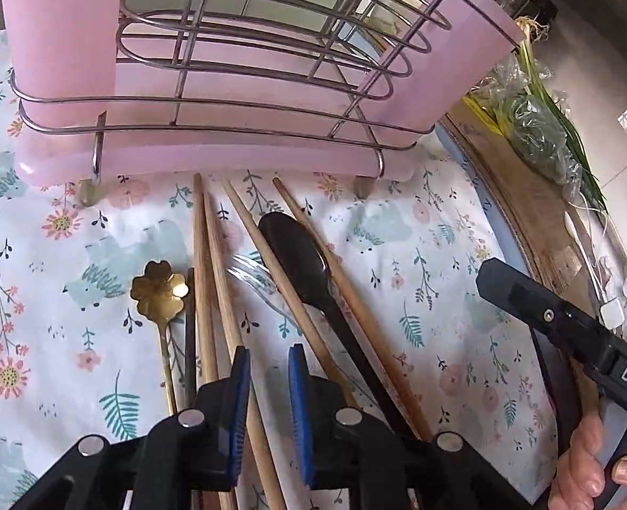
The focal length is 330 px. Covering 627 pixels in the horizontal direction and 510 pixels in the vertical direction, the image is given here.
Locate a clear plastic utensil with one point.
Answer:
[251, 278]

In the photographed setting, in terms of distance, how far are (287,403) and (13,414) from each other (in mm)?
134

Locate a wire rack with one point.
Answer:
(251, 37)

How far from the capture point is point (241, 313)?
0.162m

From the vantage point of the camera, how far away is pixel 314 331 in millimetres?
155

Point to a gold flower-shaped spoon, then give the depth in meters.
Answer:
(158, 291), 0.141 meters

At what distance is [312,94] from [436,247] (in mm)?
149

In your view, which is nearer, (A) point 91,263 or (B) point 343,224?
(A) point 91,263

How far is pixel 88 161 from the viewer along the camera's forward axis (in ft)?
0.410

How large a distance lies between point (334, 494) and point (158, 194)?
18.7cm

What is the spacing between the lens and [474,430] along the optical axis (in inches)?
7.57

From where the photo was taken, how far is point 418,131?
210 millimetres

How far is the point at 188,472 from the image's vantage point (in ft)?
0.195

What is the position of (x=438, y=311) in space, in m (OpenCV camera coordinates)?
(0.093, 0.040, 0.228)

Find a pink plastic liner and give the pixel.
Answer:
(59, 16)

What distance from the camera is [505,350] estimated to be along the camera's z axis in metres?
0.244

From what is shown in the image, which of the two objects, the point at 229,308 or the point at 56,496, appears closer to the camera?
the point at 56,496

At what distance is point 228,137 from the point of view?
0.165m

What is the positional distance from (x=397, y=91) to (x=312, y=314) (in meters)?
0.146

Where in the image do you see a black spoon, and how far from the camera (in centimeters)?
(299, 251), 17.6 centimeters

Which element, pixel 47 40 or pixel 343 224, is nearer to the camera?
pixel 47 40

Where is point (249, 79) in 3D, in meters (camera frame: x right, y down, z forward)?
(-0.039, -0.116, 0.193)
